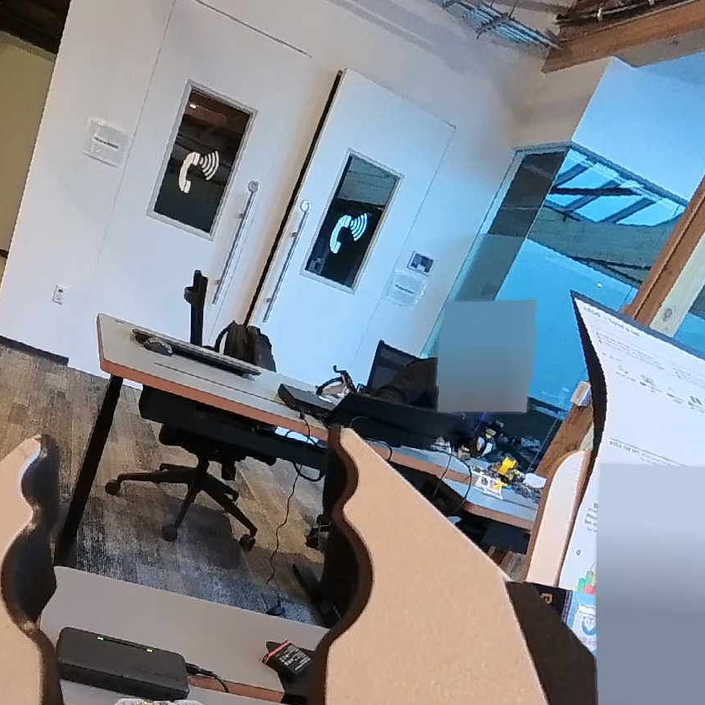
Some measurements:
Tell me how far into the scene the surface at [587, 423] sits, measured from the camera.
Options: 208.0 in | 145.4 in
145.4 in
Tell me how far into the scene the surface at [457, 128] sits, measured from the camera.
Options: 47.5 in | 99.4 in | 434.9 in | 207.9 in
207.9 in
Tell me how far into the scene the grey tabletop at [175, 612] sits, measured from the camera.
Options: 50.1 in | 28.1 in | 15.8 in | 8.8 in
28.1 in
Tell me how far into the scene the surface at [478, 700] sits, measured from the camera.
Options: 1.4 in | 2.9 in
2.9 in
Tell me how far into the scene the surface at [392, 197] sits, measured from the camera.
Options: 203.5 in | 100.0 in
203.5 in
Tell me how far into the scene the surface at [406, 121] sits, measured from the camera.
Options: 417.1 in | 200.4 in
200.4 in
